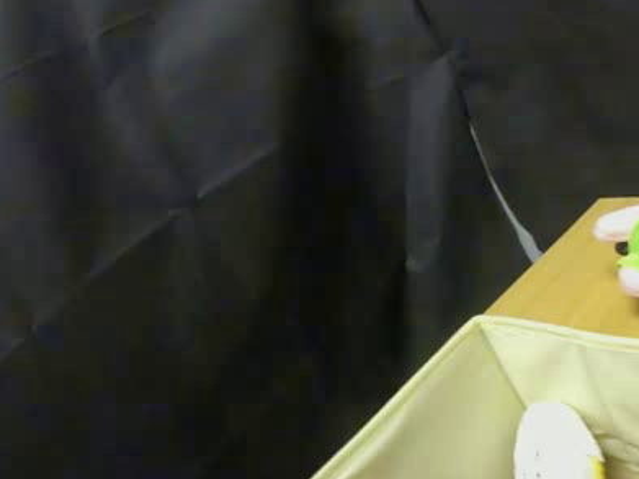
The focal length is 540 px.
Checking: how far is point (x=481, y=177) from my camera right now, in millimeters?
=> 1099 millimeters
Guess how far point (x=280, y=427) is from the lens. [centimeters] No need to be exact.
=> 94 centimeters
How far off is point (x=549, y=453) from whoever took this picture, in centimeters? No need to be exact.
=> 28 centimeters
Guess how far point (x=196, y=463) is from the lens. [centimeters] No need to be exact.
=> 87 centimeters
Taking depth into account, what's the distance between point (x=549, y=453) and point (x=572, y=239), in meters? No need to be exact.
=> 0.53 meters
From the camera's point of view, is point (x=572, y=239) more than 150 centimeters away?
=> No
